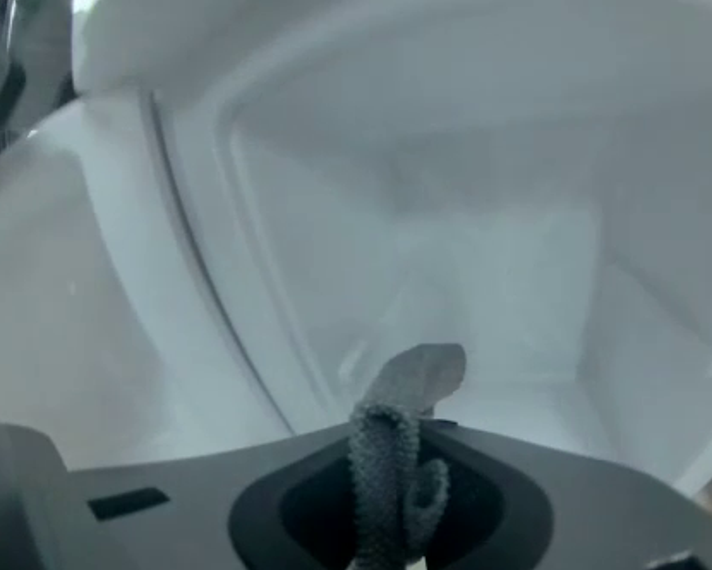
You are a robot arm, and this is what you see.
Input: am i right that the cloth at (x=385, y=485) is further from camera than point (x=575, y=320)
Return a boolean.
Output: False
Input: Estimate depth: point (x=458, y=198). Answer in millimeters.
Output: 216 millimeters.
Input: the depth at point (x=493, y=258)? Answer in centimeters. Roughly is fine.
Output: 23 centimeters.
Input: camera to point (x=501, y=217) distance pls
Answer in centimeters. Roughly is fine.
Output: 21 centimeters.
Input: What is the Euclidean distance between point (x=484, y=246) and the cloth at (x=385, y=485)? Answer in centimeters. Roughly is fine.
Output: 22 centimeters.
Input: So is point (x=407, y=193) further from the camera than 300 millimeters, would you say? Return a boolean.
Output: False
